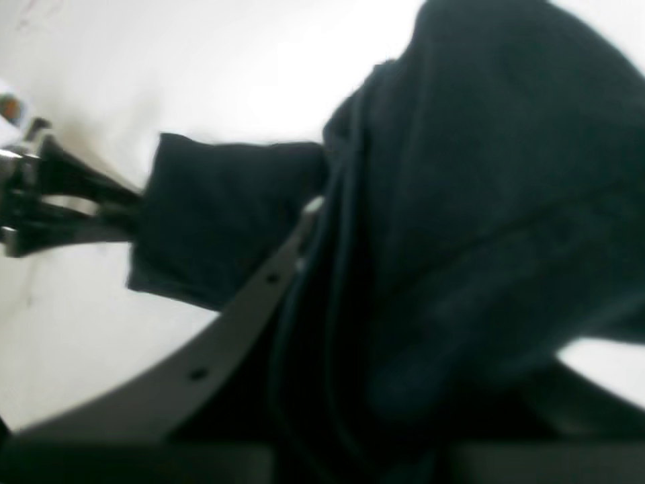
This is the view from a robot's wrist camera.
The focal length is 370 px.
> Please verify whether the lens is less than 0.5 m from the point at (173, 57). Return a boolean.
True
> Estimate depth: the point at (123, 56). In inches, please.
It's 16.8 in away.
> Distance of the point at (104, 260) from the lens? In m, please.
0.374 m or so.
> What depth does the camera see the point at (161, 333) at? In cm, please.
About 32.6 cm from the camera.
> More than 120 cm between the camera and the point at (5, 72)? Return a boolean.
False
